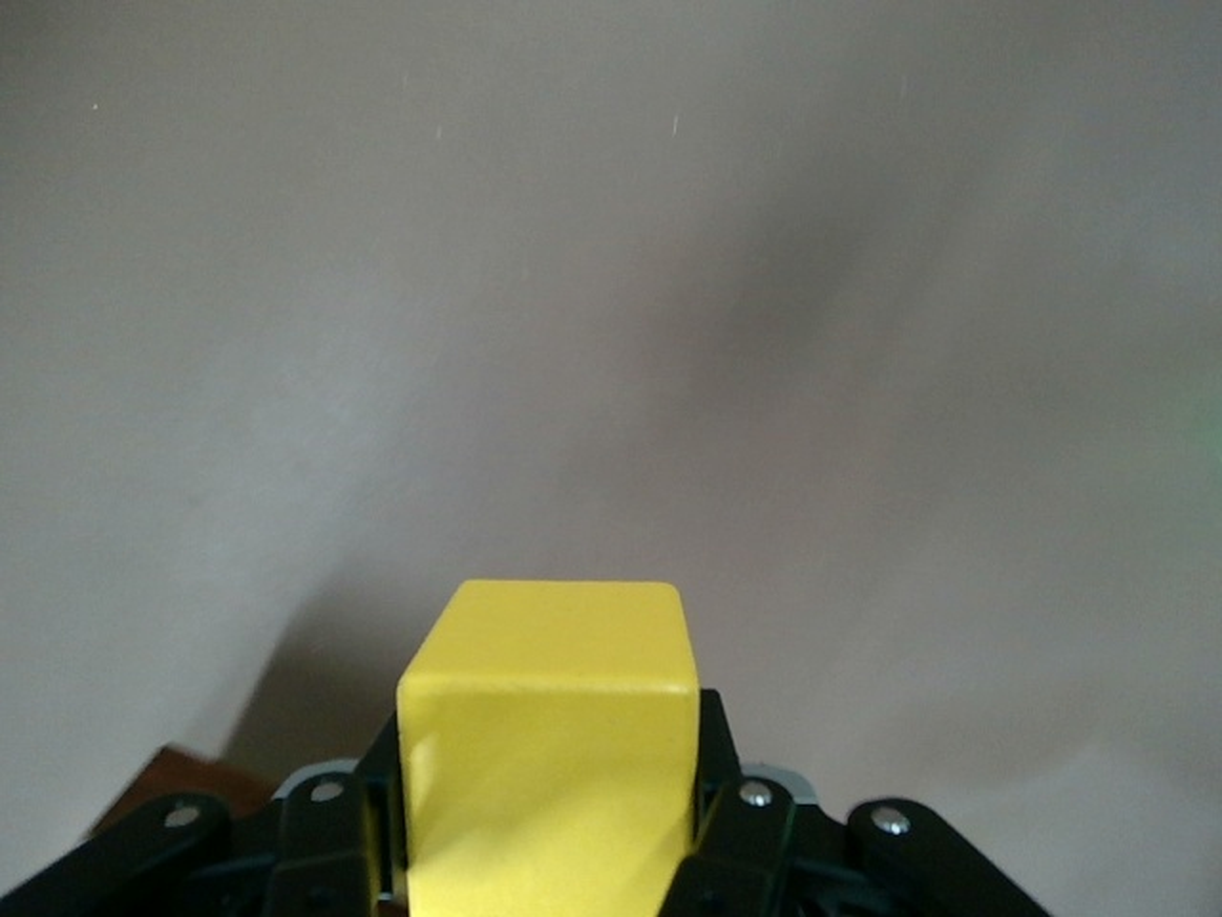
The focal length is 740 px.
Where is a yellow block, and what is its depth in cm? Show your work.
Position in the image: (548, 696)
Endpoints: (401, 748), (695, 748)
Span in pixels = 695 - 401 = 294 px
Physical span ≈ 4.7 cm
Distance from the camera = focal length * physical span / span in pixels = 740 * 4.7 / 294 = 11.8 cm
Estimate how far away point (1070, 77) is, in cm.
48.1
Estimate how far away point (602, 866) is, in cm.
12.0
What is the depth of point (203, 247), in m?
0.435
